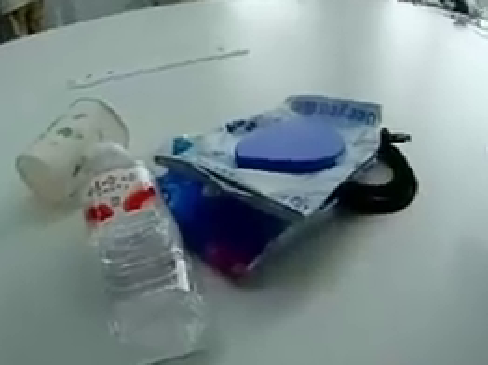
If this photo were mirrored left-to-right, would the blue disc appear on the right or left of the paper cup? left
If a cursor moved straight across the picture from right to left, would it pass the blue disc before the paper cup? yes
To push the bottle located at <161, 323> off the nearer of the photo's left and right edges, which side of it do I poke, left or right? right
